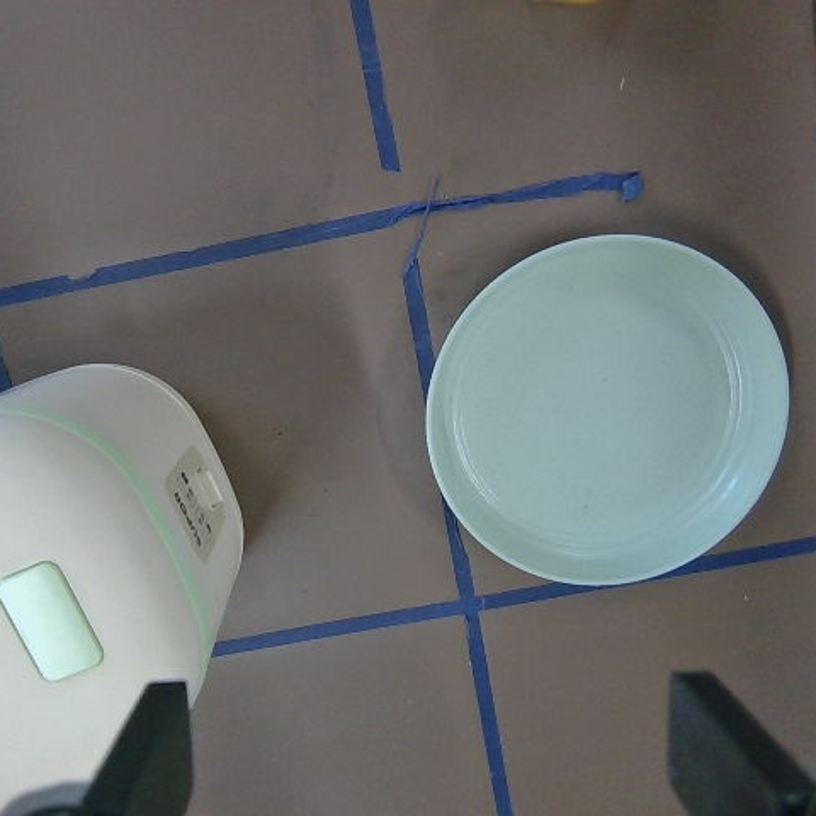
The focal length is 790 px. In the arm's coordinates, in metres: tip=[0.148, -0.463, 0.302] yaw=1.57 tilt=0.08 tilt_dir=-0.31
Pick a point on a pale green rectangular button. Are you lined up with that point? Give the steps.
Pale green rectangular button: at (39, 602)
Spot straight below the gripper: (401, 418)
Offset right in the picture ~ -0.136 m
Offset up in the picture ~ -0.032 m
Picture right, in the arm's axes = (cos(yaw), sin(yaw)) = (cos(1.57), sin(1.57)) = (0.001, 1.000)
Picture up, in the arm's axes = (-sin(yaw), cos(yaw)) = (-1.000, 0.001)
Move = offset right * picture right + offset up * picture up = -0.136 * (0.001, 1.000) + (-0.032) * (-1.000, 0.001) = (0.032, -0.136) m
Goal = tip + move = (0.148, -0.463) + (0.032, -0.136) = (0.180, -0.599) m
Distance to move = sqrt(0.032**2 + (-0.136)**2) = 0.140 m
Lined up (within 0.02 m)? 0.140 >= 0.02, so no
